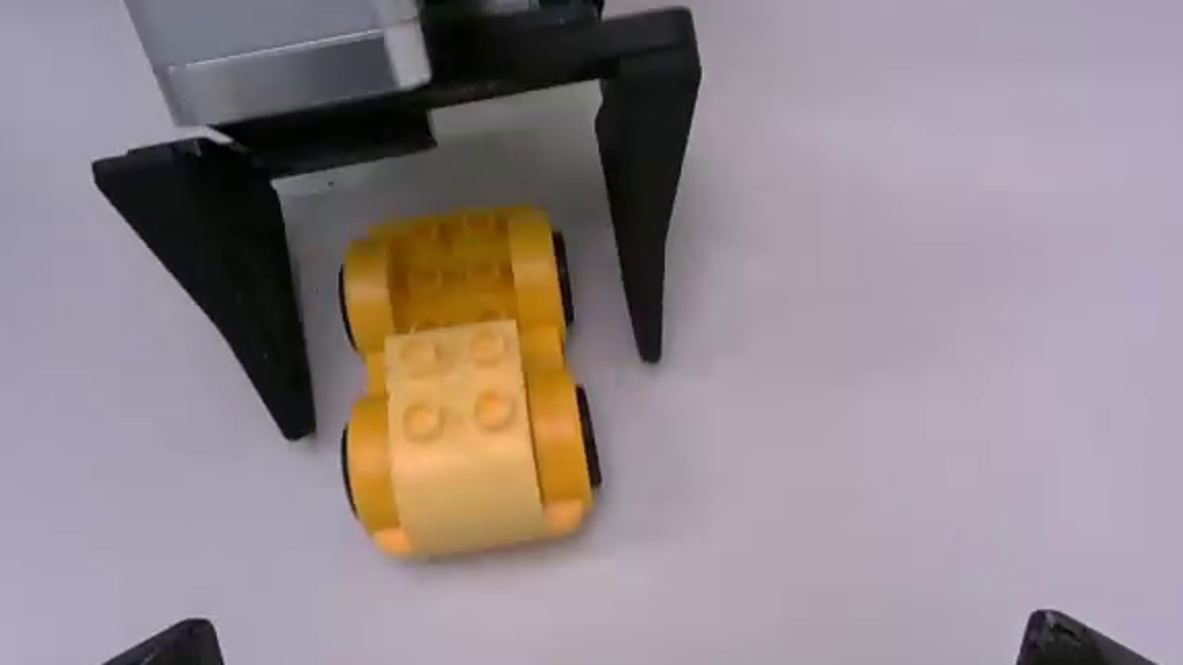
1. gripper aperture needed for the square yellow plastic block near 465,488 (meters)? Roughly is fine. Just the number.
0.03
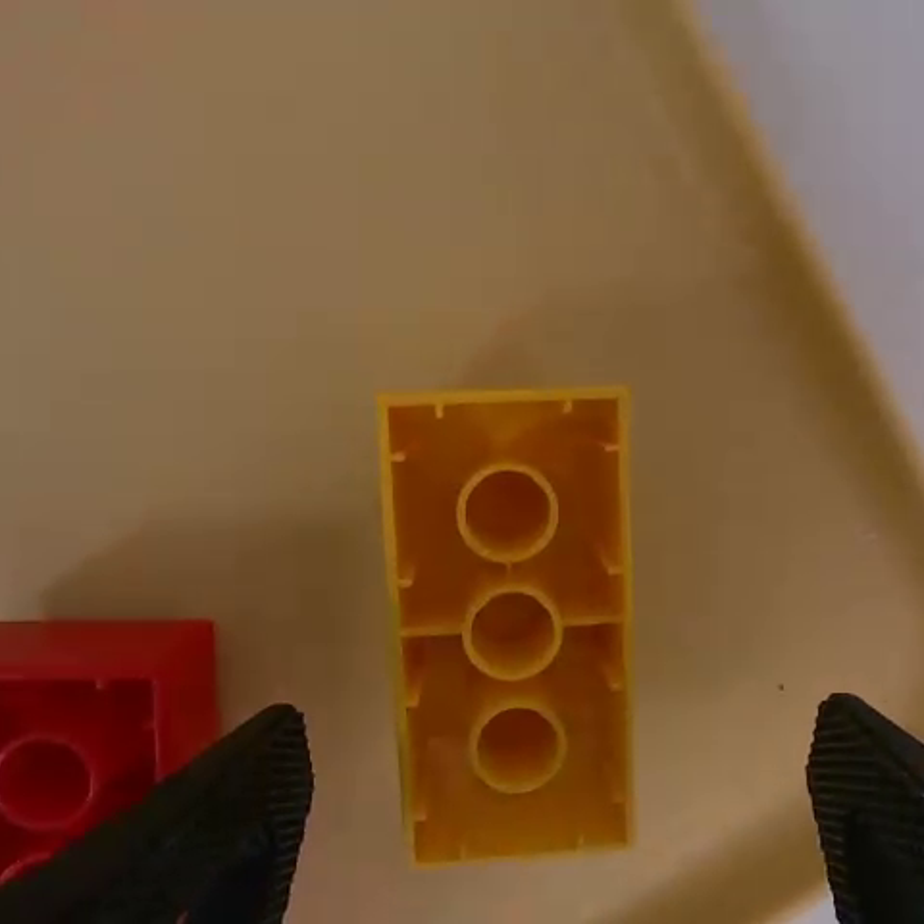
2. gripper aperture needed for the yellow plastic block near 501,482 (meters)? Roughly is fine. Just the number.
0.03
